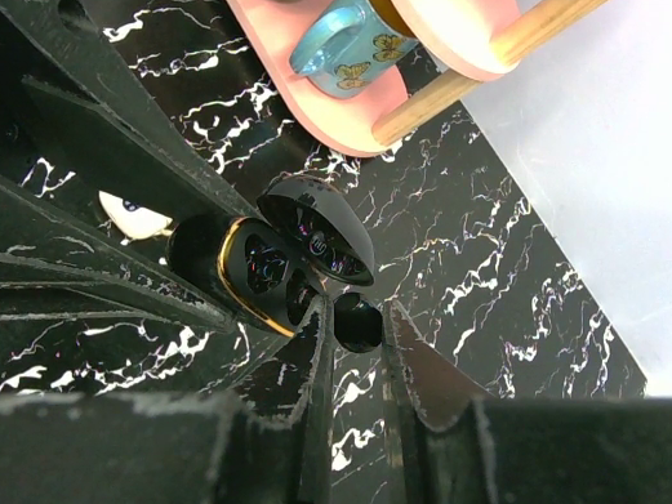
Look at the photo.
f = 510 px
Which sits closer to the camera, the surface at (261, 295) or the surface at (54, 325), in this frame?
the surface at (261, 295)
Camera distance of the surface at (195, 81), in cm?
about 48.3 cm
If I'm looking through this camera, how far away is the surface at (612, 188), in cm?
about 67.8 cm
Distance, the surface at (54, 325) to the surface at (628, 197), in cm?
about 68.6 cm
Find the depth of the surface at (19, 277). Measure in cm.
about 12.6 cm
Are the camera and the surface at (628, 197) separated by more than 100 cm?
nope
